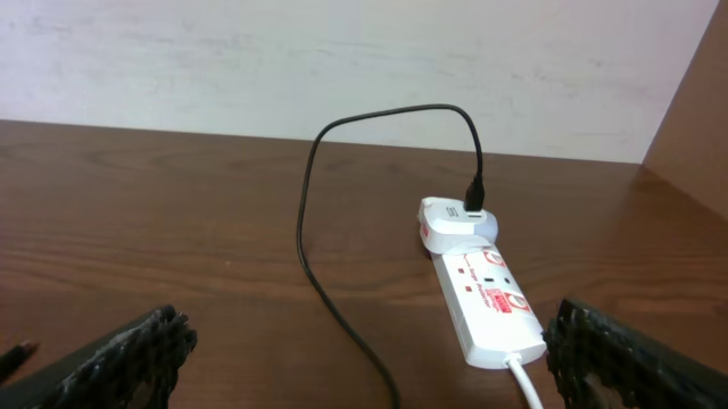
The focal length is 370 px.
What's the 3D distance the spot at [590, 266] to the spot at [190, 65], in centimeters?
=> 59.1
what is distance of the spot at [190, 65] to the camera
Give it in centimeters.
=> 55.0
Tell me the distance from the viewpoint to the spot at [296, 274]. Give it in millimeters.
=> 344
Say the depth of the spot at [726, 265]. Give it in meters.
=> 0.406
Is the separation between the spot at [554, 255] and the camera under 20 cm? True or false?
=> False
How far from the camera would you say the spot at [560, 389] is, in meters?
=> 0.087
